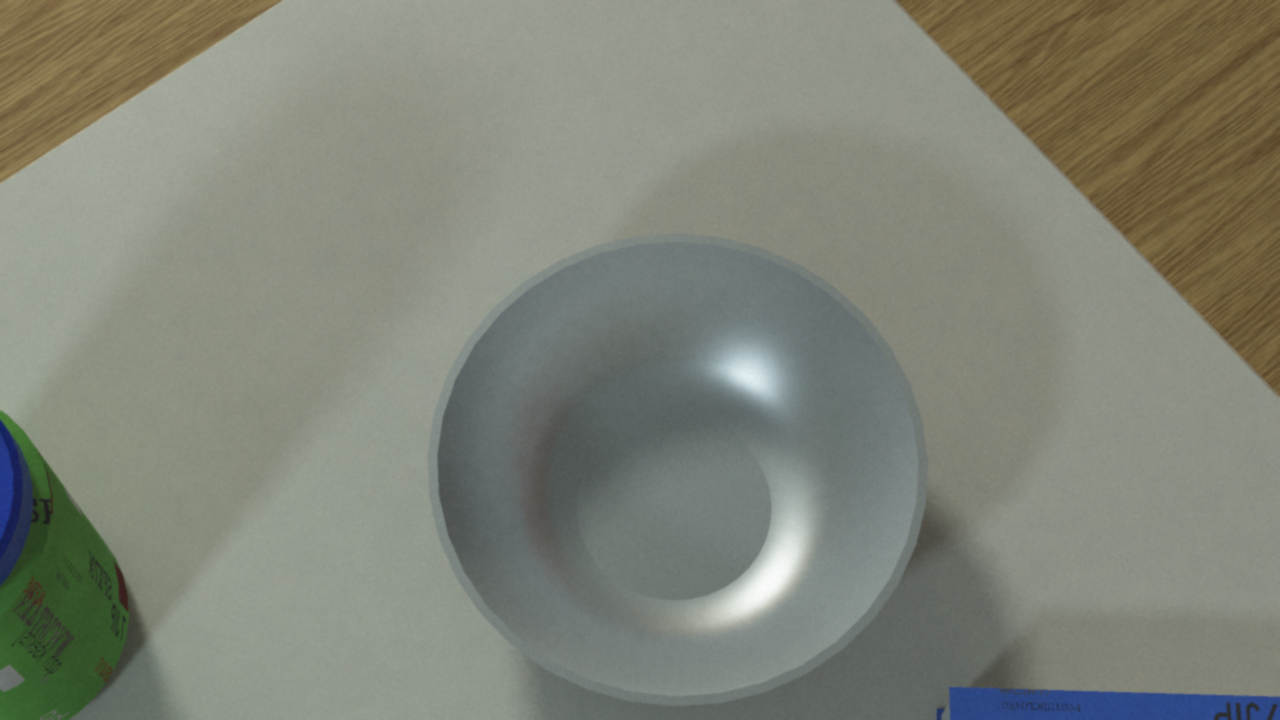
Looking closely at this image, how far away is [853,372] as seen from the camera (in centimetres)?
69.7

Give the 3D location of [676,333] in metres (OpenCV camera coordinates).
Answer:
(0.012, -0.009, 0.720)

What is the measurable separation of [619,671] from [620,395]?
102 millimetres

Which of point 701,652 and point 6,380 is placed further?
point 6,380

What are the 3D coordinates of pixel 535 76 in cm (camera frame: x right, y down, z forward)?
(-3.8, -10.2, 77.7)

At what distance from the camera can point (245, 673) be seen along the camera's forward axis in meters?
0.693

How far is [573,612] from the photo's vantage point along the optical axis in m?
0.689

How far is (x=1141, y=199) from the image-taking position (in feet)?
4.845

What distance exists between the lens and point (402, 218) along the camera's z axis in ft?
2.476

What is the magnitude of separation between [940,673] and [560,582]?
12.6 centimetres

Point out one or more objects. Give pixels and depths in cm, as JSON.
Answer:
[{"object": "bowl", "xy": [677, 469], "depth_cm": 71.6}]

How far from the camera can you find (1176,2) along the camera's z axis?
153.7 cm

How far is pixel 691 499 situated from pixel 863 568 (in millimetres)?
67

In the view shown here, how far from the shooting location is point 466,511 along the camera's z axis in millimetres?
679

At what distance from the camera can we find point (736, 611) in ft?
2.284

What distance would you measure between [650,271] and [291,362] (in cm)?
12.8
